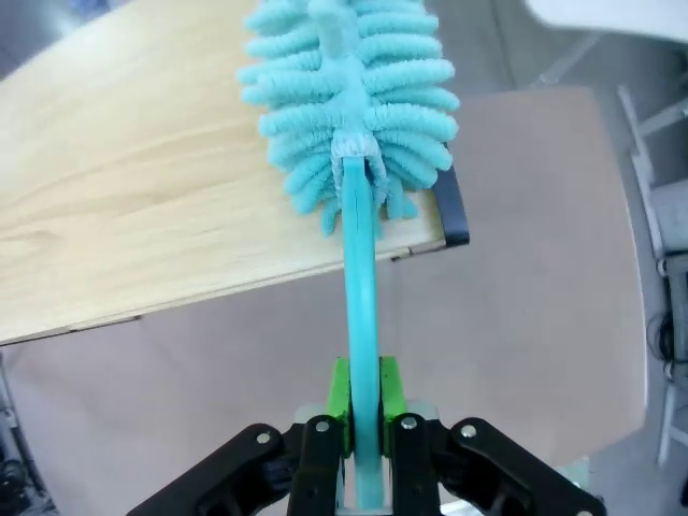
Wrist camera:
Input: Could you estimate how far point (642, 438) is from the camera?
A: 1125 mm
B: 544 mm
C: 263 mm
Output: A
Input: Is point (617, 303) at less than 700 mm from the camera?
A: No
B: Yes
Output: B
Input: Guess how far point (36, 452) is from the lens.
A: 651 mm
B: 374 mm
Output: A
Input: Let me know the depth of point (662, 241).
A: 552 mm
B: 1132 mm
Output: B
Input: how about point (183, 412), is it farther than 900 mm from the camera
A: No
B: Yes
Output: A
